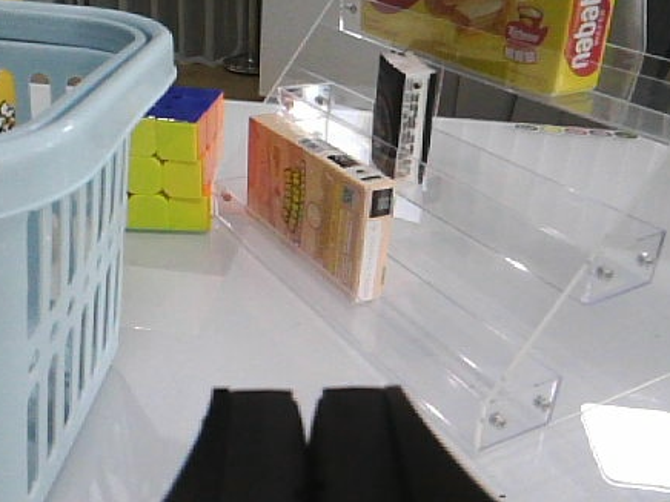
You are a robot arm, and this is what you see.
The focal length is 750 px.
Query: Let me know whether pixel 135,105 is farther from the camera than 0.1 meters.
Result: Yep.
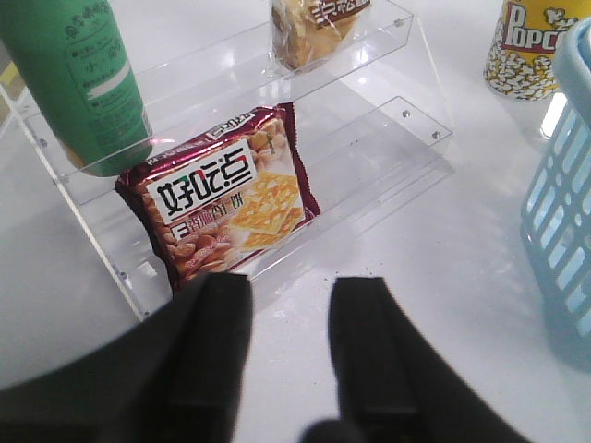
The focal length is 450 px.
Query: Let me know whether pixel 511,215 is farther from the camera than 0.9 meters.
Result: Nope.
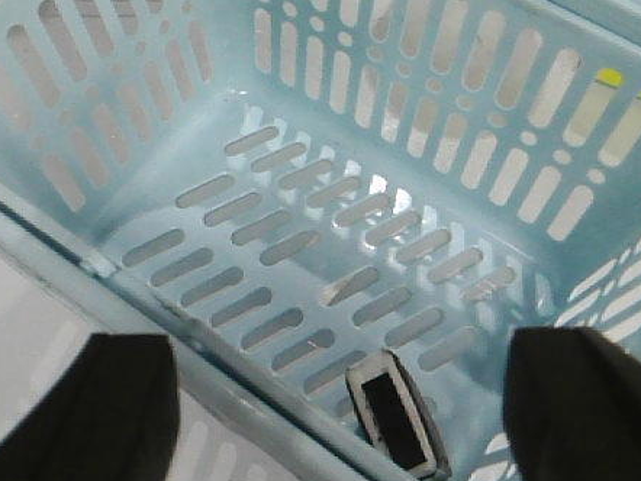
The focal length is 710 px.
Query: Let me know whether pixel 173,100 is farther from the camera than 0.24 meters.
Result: Yep.
